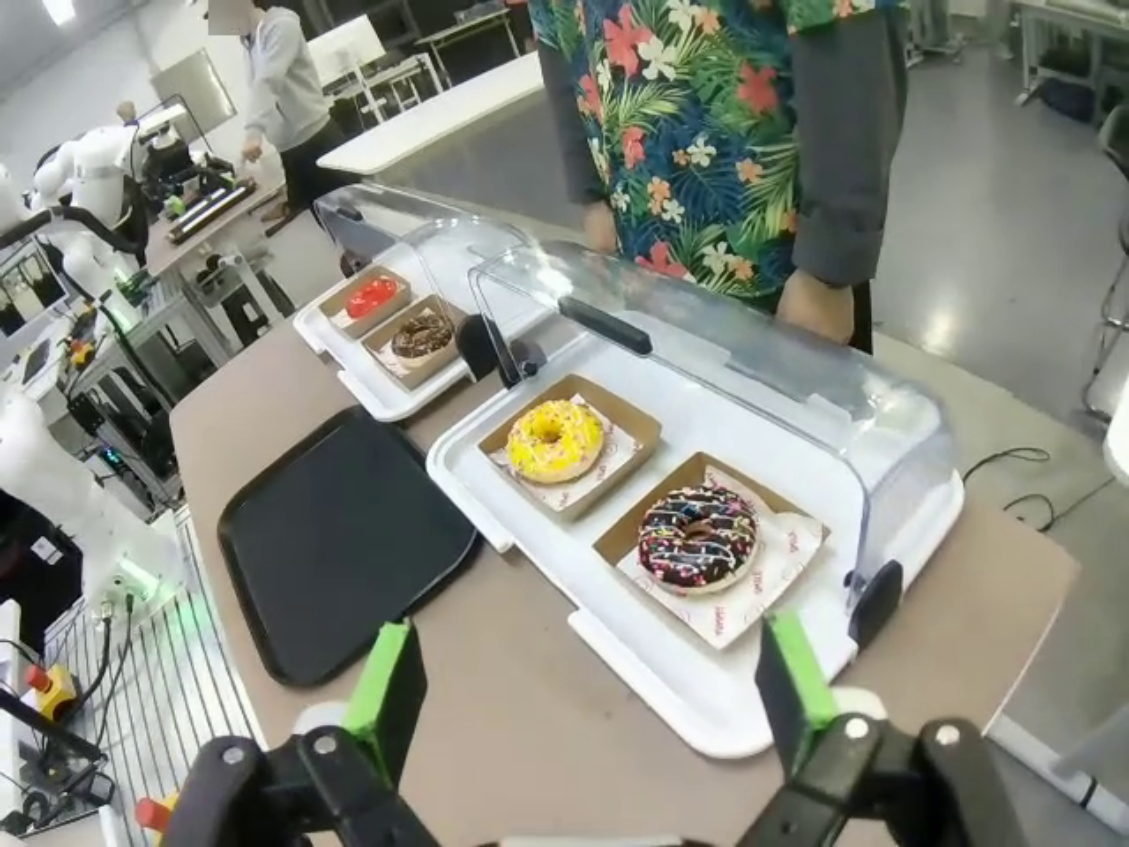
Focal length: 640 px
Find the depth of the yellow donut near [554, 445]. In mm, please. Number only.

600

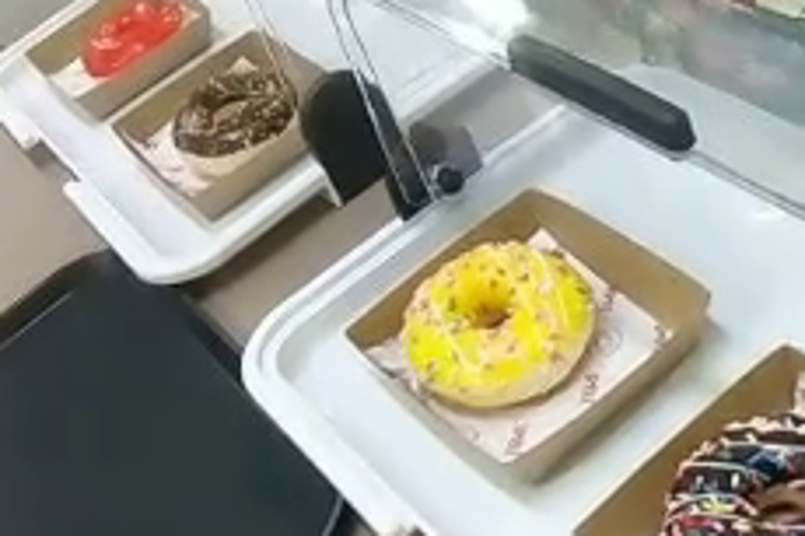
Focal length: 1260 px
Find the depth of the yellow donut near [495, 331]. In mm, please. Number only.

618

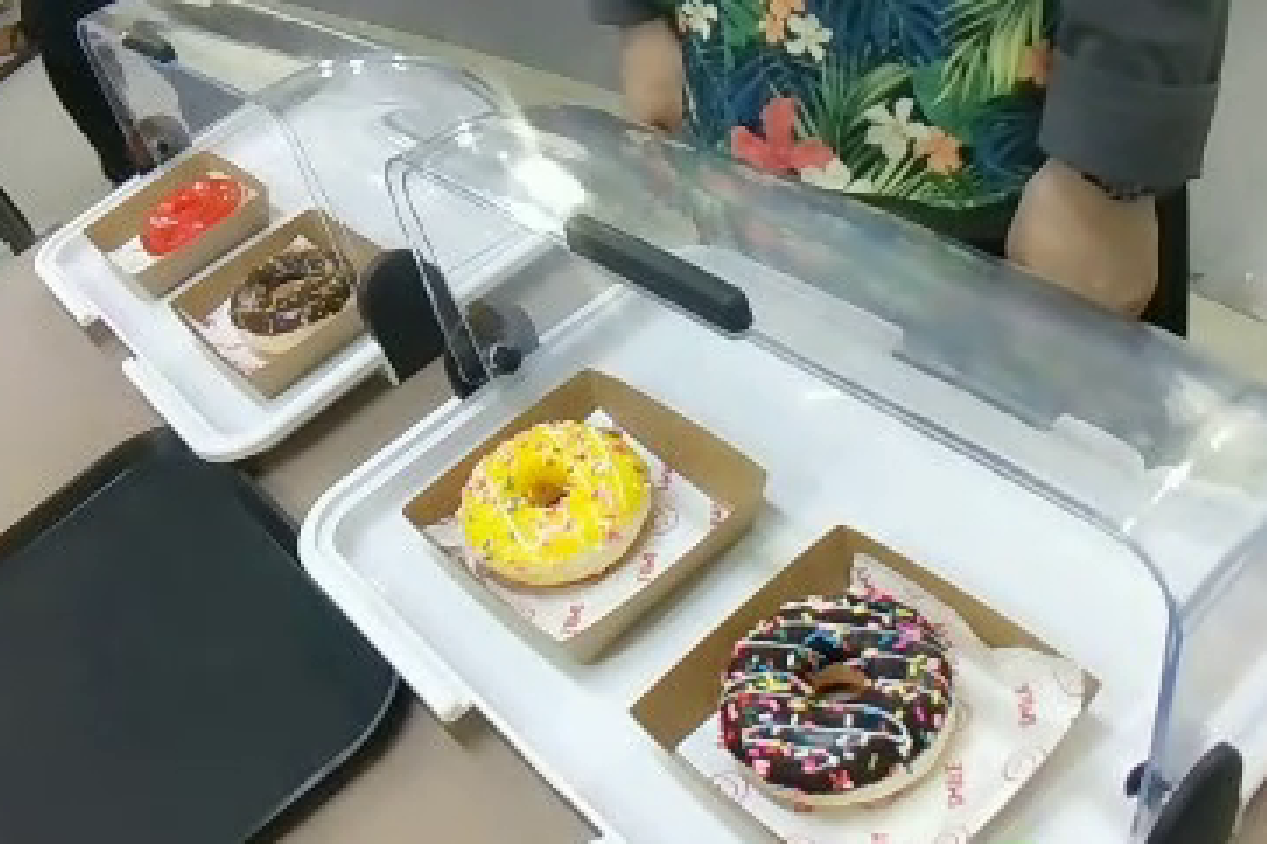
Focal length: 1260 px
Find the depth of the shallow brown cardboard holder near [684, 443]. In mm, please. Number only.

619

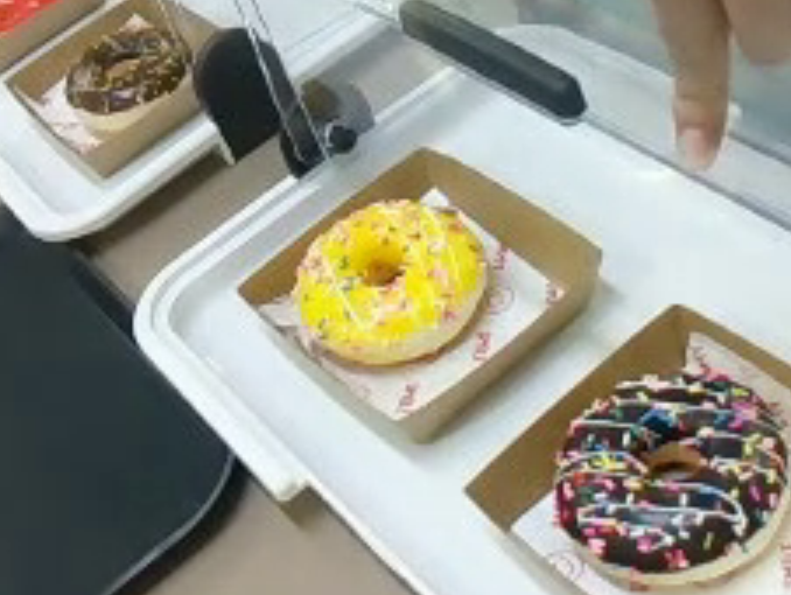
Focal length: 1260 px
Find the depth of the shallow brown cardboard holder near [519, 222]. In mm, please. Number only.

618

